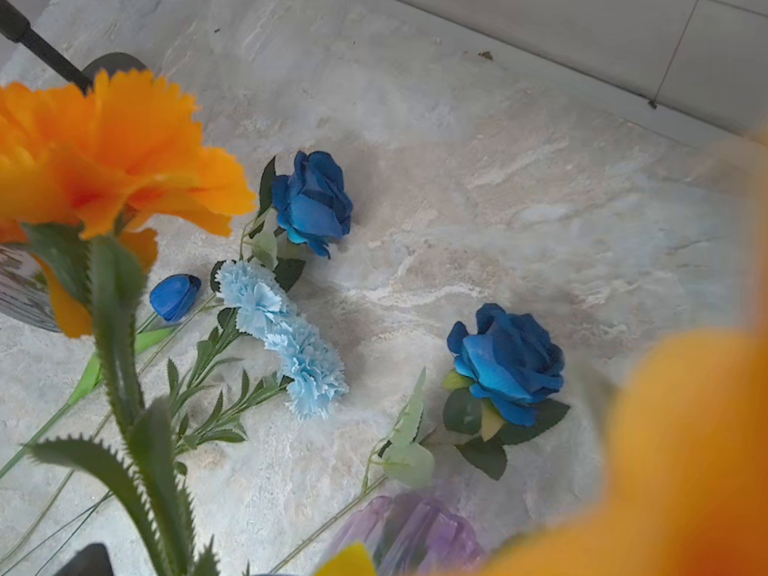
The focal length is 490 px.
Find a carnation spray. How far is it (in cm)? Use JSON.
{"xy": [282, 333], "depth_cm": 36.3}
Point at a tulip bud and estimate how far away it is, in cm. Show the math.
Position in the image: (176, 297)
Endpoints: (158, 314), (196, 276)
Size in the image = √((196 - 158)² + (314 - 276)²) = 54 px
Actual size ≈ 4.6 cm
Depth = focal length × actual size / size in the image = 490 × 4.6 / 54 = 41.7 cm
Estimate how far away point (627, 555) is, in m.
0.093
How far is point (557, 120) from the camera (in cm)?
38.5
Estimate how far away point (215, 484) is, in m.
0.395
